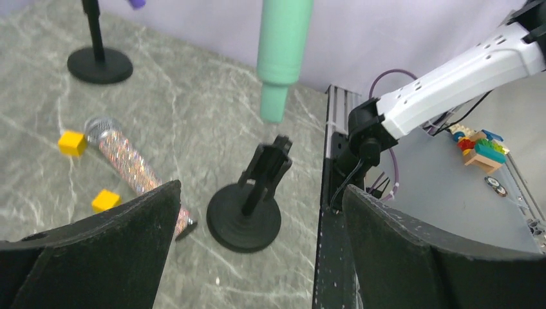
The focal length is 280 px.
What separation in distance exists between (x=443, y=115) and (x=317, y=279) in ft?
1.803

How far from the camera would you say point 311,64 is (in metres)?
0.723

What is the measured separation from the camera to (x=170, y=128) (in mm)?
500

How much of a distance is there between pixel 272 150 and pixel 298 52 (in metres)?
0.111

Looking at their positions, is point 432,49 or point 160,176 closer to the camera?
point 160,176

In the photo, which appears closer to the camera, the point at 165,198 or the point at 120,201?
the point at 165,198

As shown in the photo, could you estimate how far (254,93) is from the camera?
0.635 metres

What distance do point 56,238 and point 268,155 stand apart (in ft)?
0.691

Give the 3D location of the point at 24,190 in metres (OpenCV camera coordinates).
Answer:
(-0.327, 0.045, 0.362)

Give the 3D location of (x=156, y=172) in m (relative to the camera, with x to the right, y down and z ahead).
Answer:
(-0.182, 0.025, 0.436)

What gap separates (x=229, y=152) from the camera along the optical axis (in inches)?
19.88

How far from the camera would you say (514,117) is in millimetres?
777

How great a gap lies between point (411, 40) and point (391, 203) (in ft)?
1.259

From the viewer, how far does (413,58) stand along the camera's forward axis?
0.667 meters

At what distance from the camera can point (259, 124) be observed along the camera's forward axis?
0.577 m

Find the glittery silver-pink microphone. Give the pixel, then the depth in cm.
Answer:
[129,163], 38.8 cm

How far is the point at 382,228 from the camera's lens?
0.096 metres
